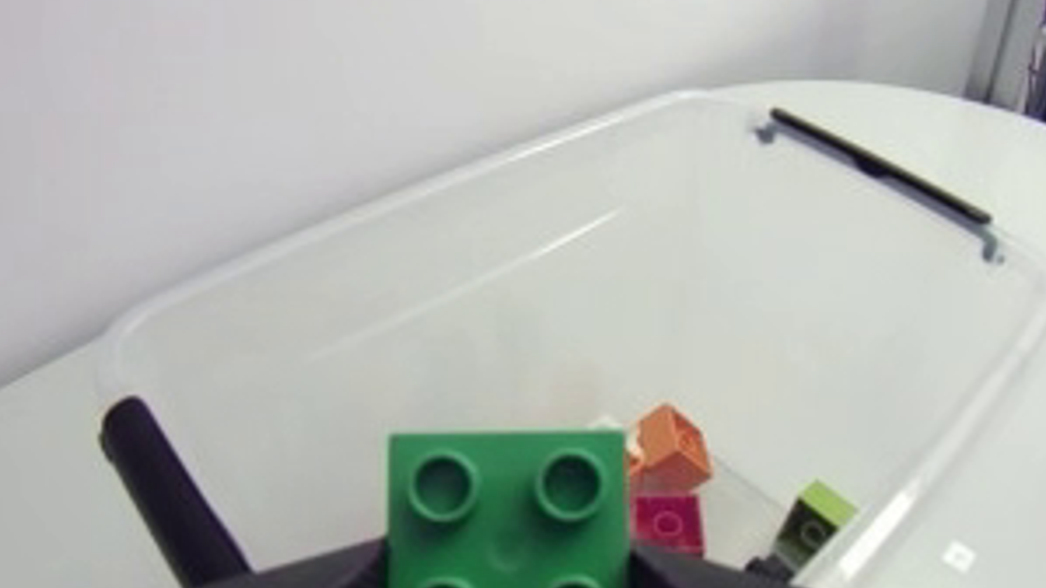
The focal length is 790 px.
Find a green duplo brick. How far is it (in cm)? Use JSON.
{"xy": [512, 523], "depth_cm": 9.9}
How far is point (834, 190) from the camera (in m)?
0.302
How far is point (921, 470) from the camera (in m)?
0.174
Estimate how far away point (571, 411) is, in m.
0.373
